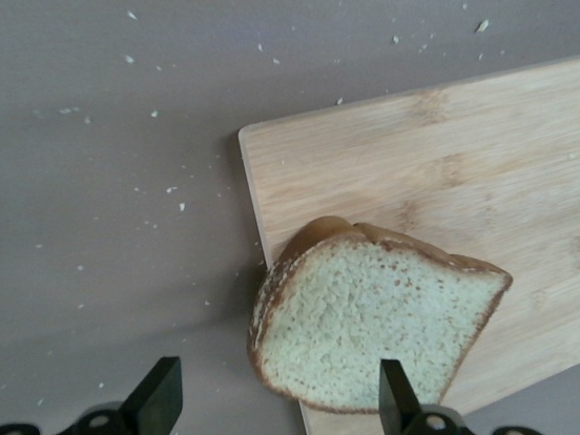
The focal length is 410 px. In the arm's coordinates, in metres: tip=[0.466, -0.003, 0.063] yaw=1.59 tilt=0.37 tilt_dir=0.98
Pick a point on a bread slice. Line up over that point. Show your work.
Bread slice: pixel (353, 295)
Going straight down, the gripper lands at: (262, 322)
Error right in the image ≈ 0.048 m
Error up in the image ≈ 0.007 m
Image right, in the arm's axes = (cos(yaw), sin(yaw)) = (cos(1.59), sin(1.59)) = (-0.019, 1.000)
Image up, in the arm's axes = (-sin(yaw), cos(yaw)) = (-1.000, -0.019)
Move = error right · image right + error up · image up = 0.048 · (-0.019, 1.000) + 0.007 · (-1.000, -0.019) = (-0.008, 0.048) m
Target = tip + move = (0.466, -0.003) + (-0.008, 0.048) = (0.458, 0.045) m
Length of the move = √((-0.008)² + 0.048²) = 0.049 m
Lined up before moving (within 0.02 m)? 0.049 ≥ 0.02, so no
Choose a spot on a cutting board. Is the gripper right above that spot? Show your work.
Cutting board: pixel (483, 169)
Going straight down, the gripper lands at: (262, 322)
Error right in the image ≈ 0.134 m
Error up in the image ≈ 0.064 m
Image right, in the arm's axes = (cos(yaw), sin(yaw)) = (cos(1.59), sin(1.59)) = (-0.019, 1.000)
Image up, in the arm's axes = (-sin(yaw), cos(yaw)) = (-1.000, -0.019)
Move = error right · image right + error up · image up = 0.134 · (-0.019, 1.000) + 0.064 · (-1.000, -0.019) = (-0.067, 0.133) m
Target = tip + move = (0.466, -0.003) + (-0.067, 0.133) = (0.399, 0.130) m
Length of the move = √((-0.067)² + 0.133²) = 0.149 m
Lined up (within 0.02 m)? 0.149 ≥ 0.02, so no
